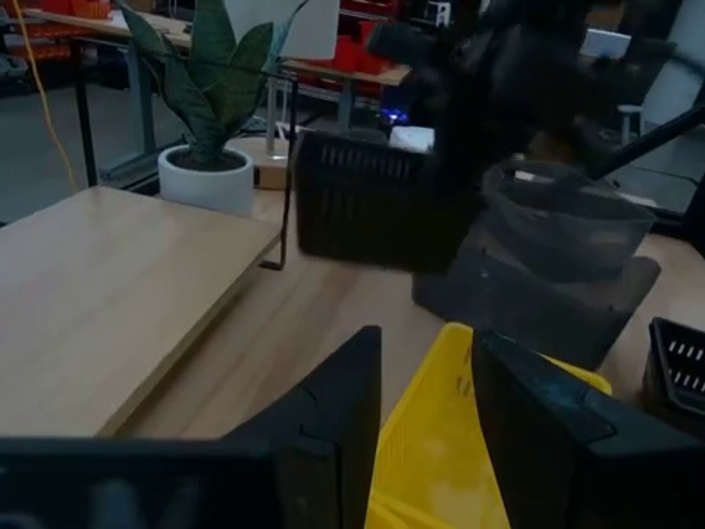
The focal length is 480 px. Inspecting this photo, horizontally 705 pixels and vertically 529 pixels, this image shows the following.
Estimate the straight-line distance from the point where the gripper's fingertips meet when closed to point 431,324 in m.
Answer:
0.339

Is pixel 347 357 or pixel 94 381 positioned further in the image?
pixel 94 381

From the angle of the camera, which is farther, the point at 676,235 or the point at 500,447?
the point at 676,235

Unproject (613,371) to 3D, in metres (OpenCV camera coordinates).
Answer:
(0.236, 0.097, 0.411)

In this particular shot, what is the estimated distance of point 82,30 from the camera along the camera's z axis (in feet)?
8.716

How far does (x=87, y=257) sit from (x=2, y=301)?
7.0cm

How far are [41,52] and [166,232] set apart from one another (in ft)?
13.647

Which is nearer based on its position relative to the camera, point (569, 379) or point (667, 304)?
point (569, 379)

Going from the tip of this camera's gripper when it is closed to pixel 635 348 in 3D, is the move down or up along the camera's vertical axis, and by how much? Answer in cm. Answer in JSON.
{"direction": "down", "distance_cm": 6.3}

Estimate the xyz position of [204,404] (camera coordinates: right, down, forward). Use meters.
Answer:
(-0.098, 0.094, 0.325)

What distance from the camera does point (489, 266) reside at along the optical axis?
38.4 cm

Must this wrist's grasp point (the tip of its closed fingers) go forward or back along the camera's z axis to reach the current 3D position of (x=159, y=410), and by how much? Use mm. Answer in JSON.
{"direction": "forward", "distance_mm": 208}

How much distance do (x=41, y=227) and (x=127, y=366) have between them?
0.217 meters

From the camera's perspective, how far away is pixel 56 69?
379.1cm

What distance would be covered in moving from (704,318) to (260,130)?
2.121 ft

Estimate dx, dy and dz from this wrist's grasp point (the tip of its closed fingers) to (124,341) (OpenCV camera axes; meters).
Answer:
(-0.167, 0.030, 0.213)

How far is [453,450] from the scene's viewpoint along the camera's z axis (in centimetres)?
31.3

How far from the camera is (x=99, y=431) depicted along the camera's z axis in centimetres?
26.1

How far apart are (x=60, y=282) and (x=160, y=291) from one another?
74 millimetres

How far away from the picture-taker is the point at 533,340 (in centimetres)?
38.0

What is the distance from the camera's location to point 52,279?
373 millimetres

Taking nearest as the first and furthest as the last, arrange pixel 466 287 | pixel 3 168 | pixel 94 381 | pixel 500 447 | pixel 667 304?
1. pixel 500 447
2. pixel 94 381
3. pixel 466 287
4. pixel 667 304
5. pixel 3 168

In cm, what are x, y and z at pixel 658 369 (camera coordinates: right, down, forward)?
(21.9, 7.5, 32.1)

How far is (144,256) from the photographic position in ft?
1.349

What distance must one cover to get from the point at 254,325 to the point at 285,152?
0.361m

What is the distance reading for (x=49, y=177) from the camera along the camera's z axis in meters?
2.793

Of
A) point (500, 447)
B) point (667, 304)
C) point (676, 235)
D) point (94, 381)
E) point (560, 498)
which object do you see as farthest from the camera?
point (676, 235)
